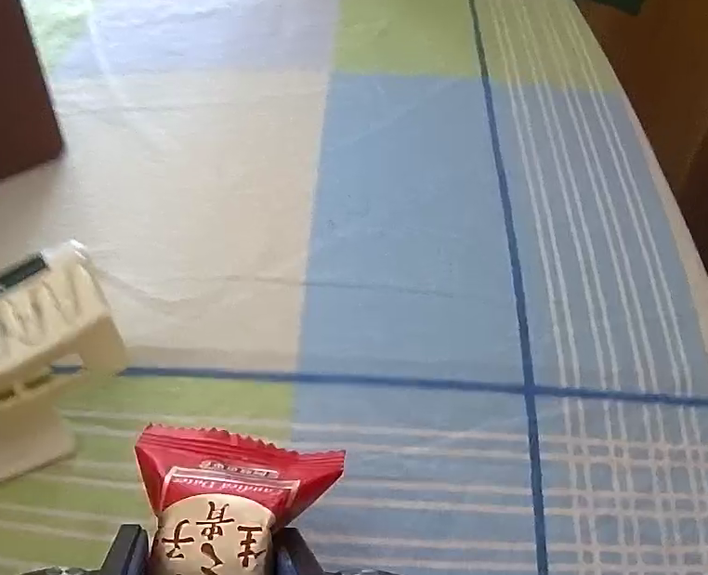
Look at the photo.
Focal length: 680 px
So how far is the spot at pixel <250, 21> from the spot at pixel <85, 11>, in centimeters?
10.4 centimeters.
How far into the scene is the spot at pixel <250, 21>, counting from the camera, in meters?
0.361 meters.
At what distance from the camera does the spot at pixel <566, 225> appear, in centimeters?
26.8 centimeters.
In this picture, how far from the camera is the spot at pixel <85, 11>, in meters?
0.373 meters.
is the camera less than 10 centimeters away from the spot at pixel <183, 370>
No.
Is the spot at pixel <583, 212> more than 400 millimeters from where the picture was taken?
No.
